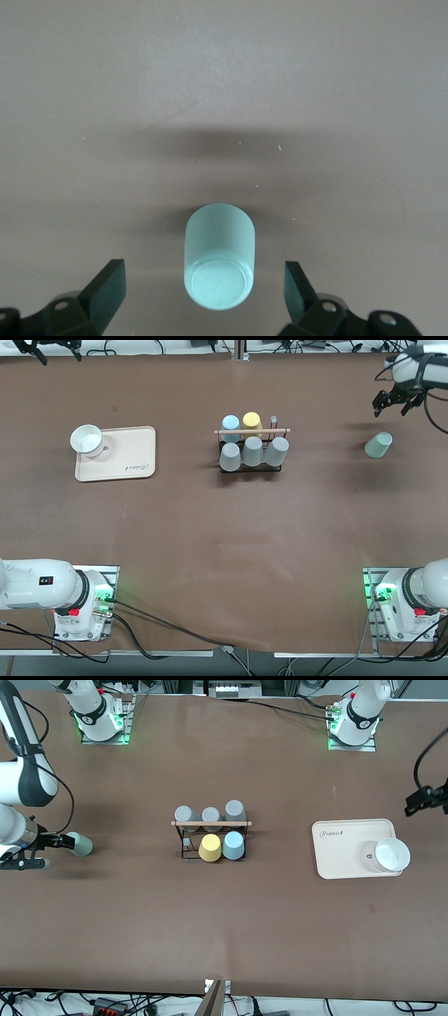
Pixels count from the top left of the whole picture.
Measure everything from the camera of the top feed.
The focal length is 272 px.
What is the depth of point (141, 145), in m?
0.270
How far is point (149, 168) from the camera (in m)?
0.276
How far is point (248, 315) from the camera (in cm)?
32.0
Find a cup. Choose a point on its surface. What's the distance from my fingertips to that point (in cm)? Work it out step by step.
Where the fingertips would meet: pixel (208, 267), depth ≈ 16.4 cm
Cup: pixel (219, 252), depth ≈ 21.4 cm
Ahead = object depth − fingertip depth = 21.4 − 16.4 = 5.0 cm
Right of the fingertips ≈ 0.6 cm
Down from the fingertips ≈ 0.6 cm
Straight-line distance = √(ahead² + right² + down²) = √(5.0² + 0.6² + 0.6²) = 5.1 cm
